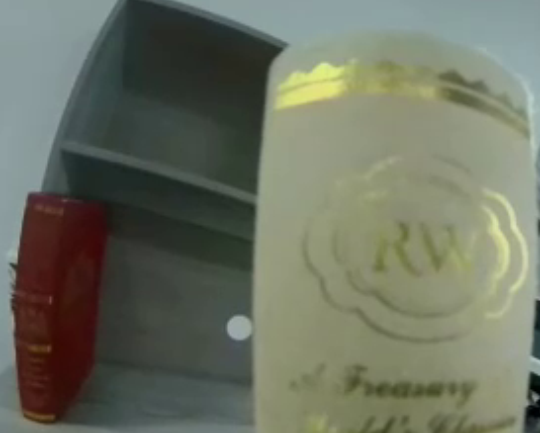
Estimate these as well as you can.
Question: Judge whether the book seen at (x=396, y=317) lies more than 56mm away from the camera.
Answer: Nope

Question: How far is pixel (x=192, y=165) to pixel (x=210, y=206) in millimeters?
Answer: ~70mm

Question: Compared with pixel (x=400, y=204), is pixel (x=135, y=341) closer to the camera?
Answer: Nope

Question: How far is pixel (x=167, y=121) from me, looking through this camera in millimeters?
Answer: Looks like 499mm.

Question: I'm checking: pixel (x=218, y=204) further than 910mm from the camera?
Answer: Nope

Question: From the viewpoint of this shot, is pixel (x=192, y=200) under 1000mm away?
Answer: Yep

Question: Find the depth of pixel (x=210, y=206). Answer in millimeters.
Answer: Around 501mm.

